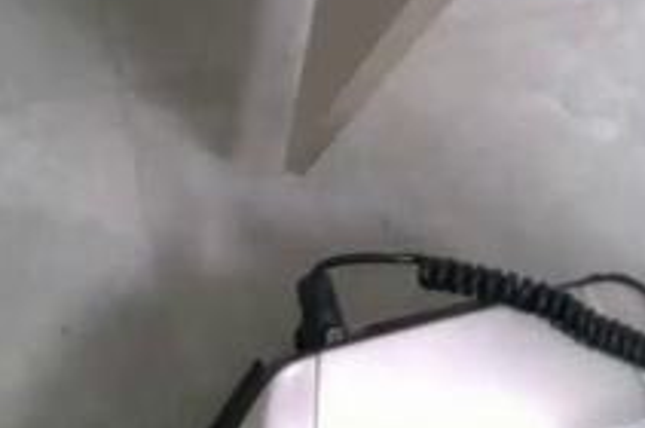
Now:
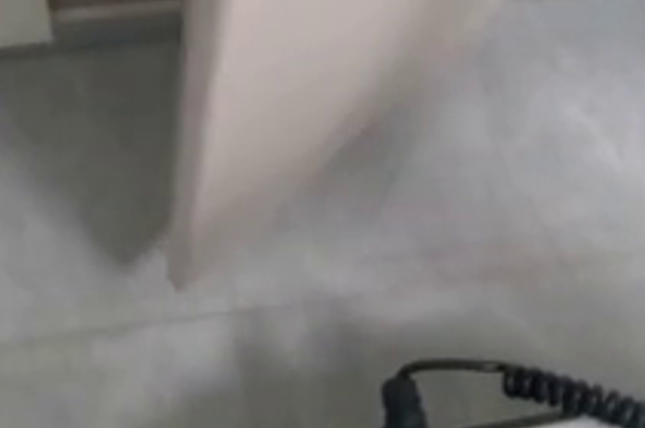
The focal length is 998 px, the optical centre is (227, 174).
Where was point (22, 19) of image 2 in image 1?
out of view
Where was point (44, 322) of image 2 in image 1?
out of view
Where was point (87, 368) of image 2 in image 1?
out of view
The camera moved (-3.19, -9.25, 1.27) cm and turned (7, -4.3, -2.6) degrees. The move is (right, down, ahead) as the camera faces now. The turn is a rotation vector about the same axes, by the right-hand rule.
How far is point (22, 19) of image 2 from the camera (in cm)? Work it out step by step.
Match in image 1: out of view, so can't triangulate
Estimated depth ≈ 77.4 cm
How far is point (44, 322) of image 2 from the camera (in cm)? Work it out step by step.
Match in image 1: out of view, so can't triangulate
Estimated depth ≈ 85.2 cm
